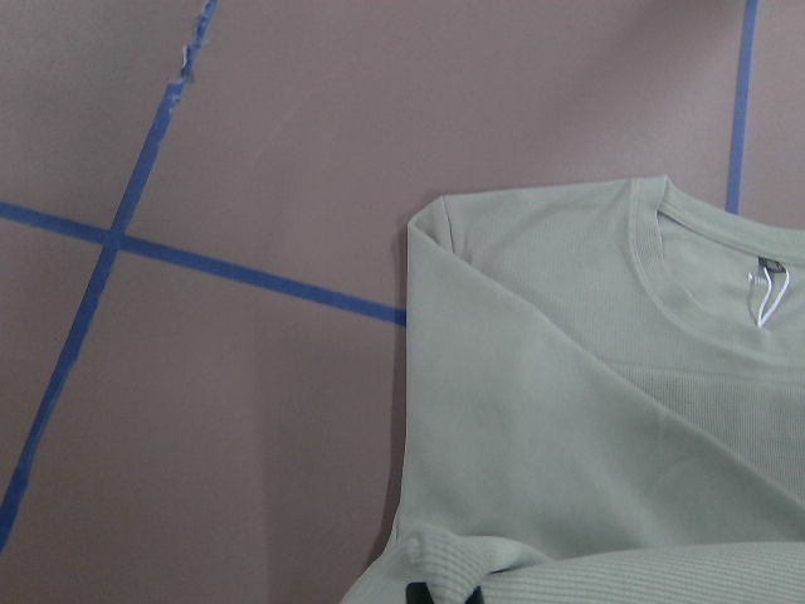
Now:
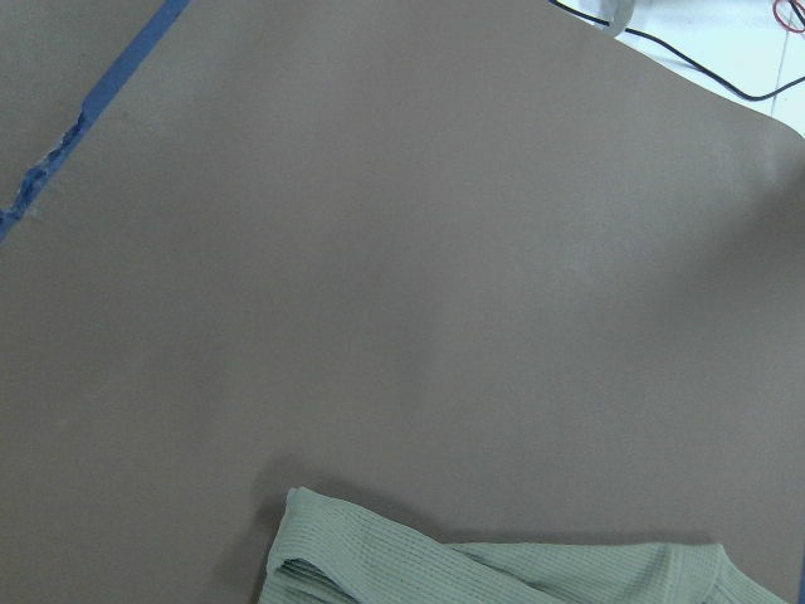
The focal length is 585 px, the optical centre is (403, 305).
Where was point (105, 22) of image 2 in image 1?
out of view
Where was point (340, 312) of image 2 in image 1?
[399, 76]
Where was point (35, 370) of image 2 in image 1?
[233, 131]
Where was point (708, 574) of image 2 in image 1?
[661, 197]
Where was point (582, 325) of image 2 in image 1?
[558, 63]
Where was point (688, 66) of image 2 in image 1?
out of view
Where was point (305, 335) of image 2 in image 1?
[381, 92]
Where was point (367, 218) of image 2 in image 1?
[404, 17]
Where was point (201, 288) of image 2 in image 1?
[313, 74]
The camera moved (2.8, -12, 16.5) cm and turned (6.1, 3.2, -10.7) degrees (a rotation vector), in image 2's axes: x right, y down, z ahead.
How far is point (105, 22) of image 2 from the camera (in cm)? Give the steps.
Same point in image 1: out of view, so can't triangulate
Estimated depth ≈ 27.9 cm
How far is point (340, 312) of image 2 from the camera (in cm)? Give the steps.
Same point in image 1: (399, 76)
Lens distortion: small
With the camera's turn undone = (399, 76) rotated by (-6.1, -3.2, 10.7) degrees = (403, 145)
Parallax in y = 145 - 312 = -167 px
Pixels from centre = 145 - 305 = -160 px
Depth = (focal length * move down - pixels from centre * move ahead) / parallax = (585 * (-12) - (-160) * 16.5) / (-167) = (-7020 - (-2640)) / (-167) = -4380 / (-167) = 26.2 cm
